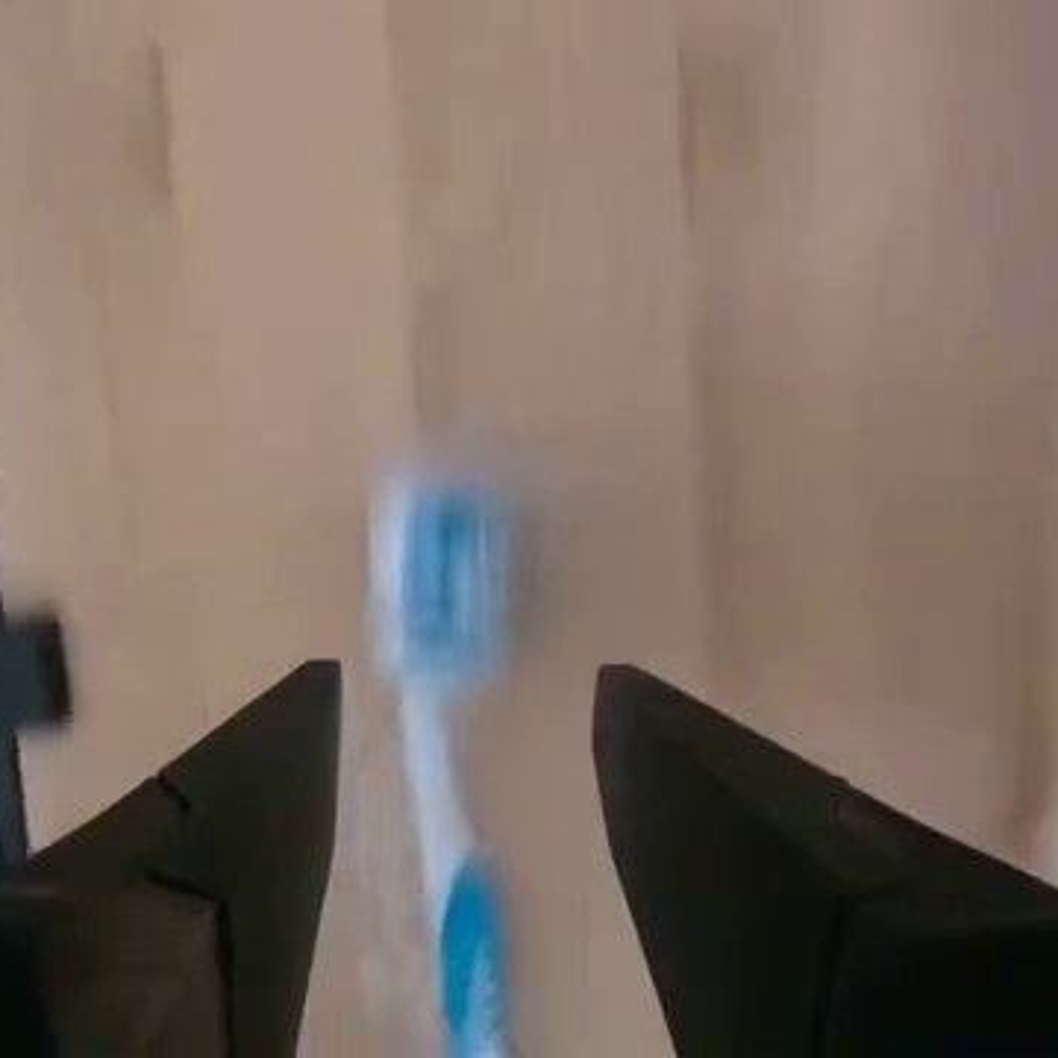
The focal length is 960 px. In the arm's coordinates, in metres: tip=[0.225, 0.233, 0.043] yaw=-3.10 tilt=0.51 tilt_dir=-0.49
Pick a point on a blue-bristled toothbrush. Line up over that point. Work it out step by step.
Blue-bristled toothbrush: pixel (439, 527)
Spot straight below the gripper: (595, 622)
Error right in the picture ≈ -0.026 m
Error up in the picture ≈ 0.014 m
Picture right, in the arm's axes = (cos(yaw), sin(yaw)) = (cos(-3.10), sin(-3.10)) = (-0.999, -0.042)
Picture up, in the arm's axes = (-sin(yaw), cos(yaw)) = (0.042, -0.999)
Move = error right × picture right + error up × picture up = -0.026 × (-0.999, -0.042) + 0.014 × (0.042, -0.999) = (0.027, -0.013) m
New position = tip + move = (0.225, 0.233) + (0.027, -0.013) = (0.252, 0.220) m
Distance to move = √(0.027² + (-0.013)²) = 0.030 m
Lined up before the move (within 0.02 m)? 0.030 ≥ 0.02, so no
